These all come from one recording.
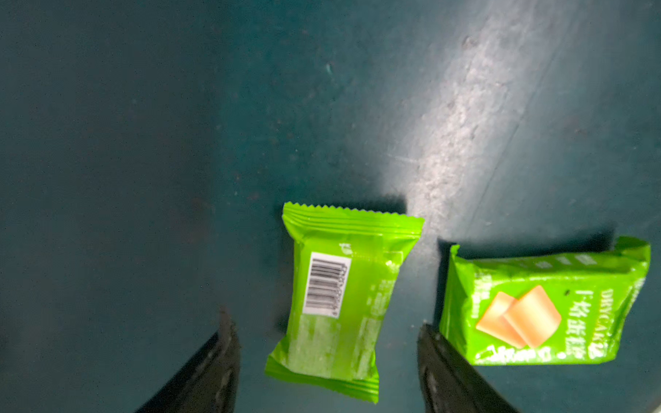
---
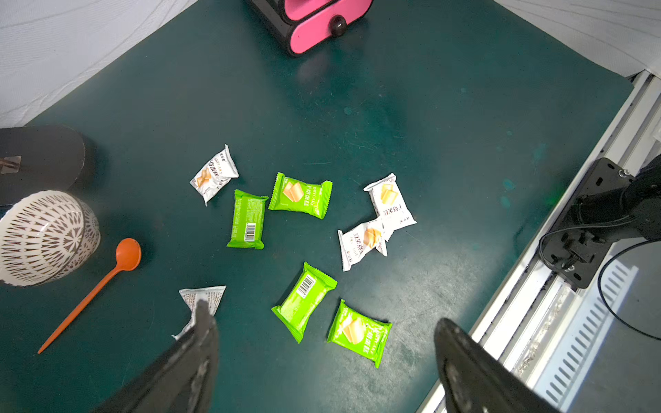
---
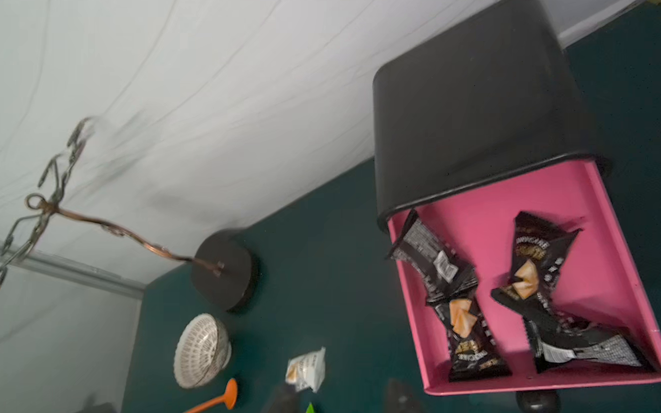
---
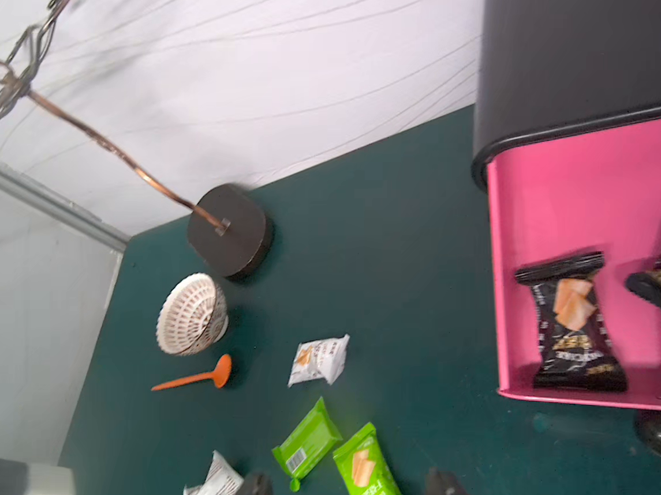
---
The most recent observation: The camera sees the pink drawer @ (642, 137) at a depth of 10.0 in.
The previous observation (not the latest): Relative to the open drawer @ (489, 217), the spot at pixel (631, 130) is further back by 3.1 in.
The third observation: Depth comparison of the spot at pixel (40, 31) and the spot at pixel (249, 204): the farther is the spot at pixel (249, 204).
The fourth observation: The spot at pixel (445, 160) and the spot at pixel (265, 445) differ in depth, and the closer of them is the spot at pixel (265, 445).
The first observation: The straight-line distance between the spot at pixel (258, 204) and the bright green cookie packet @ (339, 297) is 1.9 in.
